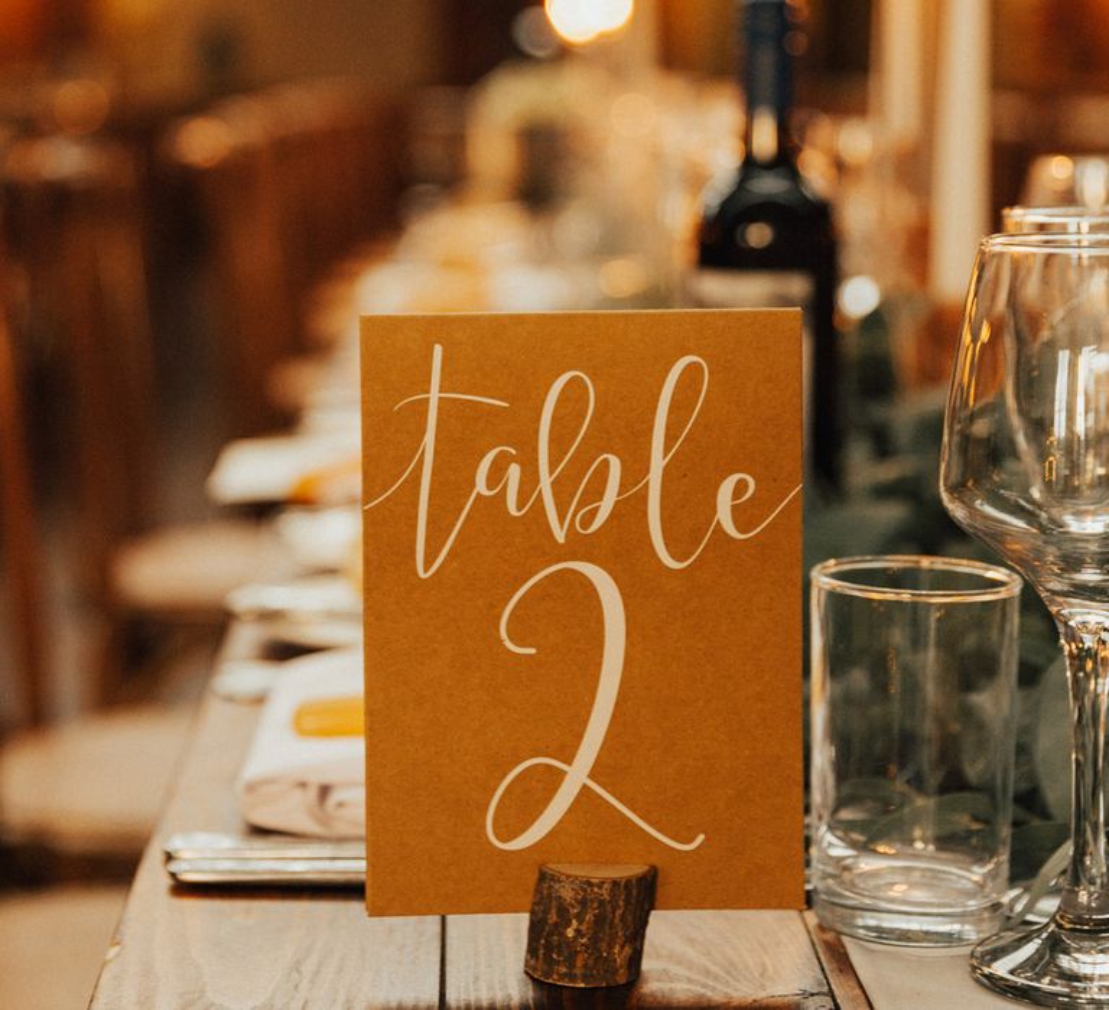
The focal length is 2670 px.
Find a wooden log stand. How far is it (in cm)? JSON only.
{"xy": [589, 924], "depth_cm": 90.9}
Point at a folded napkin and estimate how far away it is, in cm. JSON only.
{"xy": [305, 761], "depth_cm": 103.8}
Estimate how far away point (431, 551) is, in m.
0.918
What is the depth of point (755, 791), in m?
0.930
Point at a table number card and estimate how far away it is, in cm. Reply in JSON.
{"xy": [584, 605], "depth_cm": 92.2}
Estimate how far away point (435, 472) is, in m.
0.915
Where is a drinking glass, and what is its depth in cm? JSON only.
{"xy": [911, 745], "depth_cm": 94.3}
